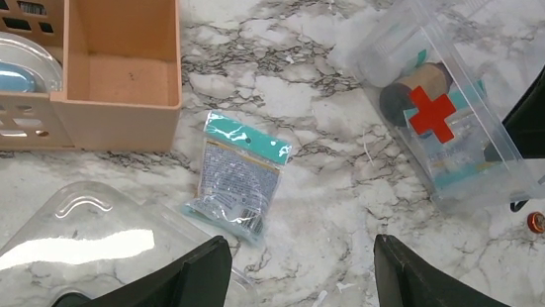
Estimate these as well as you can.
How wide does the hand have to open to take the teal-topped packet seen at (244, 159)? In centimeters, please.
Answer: 6.4 cm wide.
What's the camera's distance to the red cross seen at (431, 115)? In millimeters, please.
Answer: The red cross seen at (431, 115) sits about 354 mm away.
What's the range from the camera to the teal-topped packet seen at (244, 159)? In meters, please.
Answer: The depth is 0.324 m.
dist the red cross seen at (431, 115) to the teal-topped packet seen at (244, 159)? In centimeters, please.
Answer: Around 17.3 cm.
